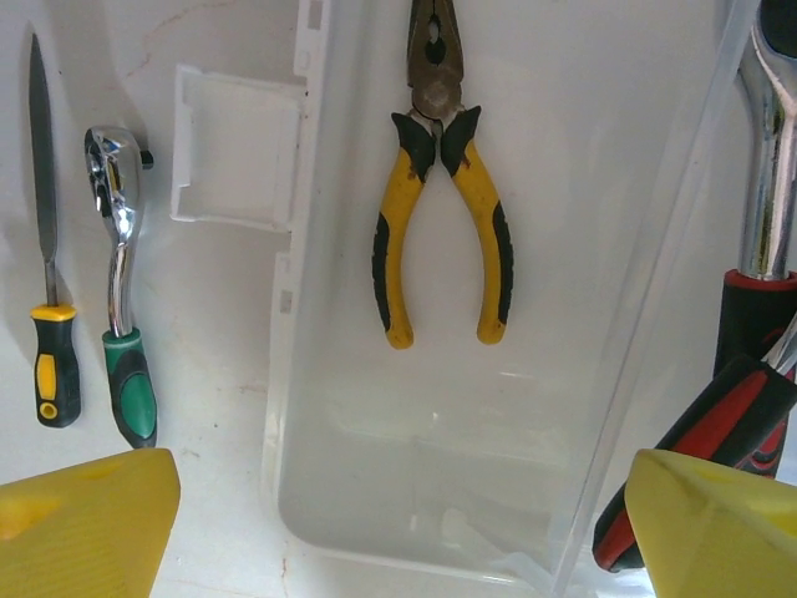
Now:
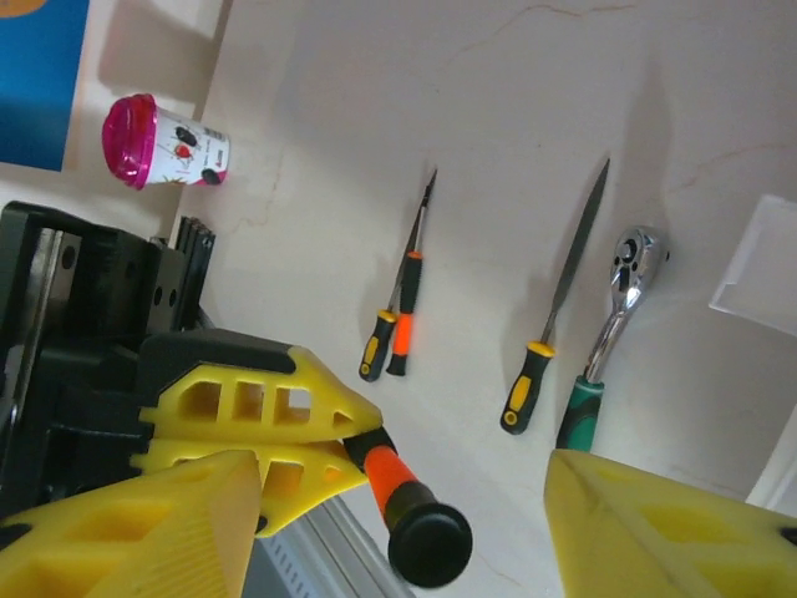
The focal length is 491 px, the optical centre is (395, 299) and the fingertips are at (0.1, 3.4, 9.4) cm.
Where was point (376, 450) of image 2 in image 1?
out of view
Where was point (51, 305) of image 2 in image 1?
out of view
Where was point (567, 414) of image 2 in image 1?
[110, 382]
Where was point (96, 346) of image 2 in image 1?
out of view
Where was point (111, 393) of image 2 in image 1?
out of view
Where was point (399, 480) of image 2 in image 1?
out of view
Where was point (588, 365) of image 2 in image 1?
[110, 316]
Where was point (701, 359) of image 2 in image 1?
[226, 270]
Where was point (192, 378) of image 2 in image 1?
out of view
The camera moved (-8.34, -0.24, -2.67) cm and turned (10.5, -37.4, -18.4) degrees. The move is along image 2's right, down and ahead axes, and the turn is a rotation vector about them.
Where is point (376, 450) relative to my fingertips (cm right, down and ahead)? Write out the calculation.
Same point in image 1: out of view, so can't triangulate
Estimated depth ≈ 13.4 cm
Right of the camera = (x - centre x) × depth / focal length = (376 - 395) × 13.4 / 491 = -0.5 cm
Down from the camera = (y - centre y) × depth / focal length = (450 - 299) × 13.4 / 491 = 4.1 cm
Offset = (right, down, depth) - fingertips = (-0.5, 4.1, 13.4) - (0.1, 3.4, 9.4) = (-0.6, 0.7, 4.0) cm
Between the fingers? no
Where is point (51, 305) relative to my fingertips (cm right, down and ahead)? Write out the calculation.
Same point in image 1: out of view, so can't triangulate
Estimated depth ≈ 12.1 cm
Right of the camera = (x - centre x) × depth / focal length = (51 - 395) × 12.1 / 491 = -8.5 cm
Down from the camera = (y - centre y) × depth / focal length = (305 - 299) × 12.1 / 491 = 0.1 cm
Offset = (right, down, depth) - fingertips = (-8.5, 0.1, 12.1) - (0.1, 3.4, 9.4) = (-8.6, -3.3, 2.7) cm
Between the fingers? no
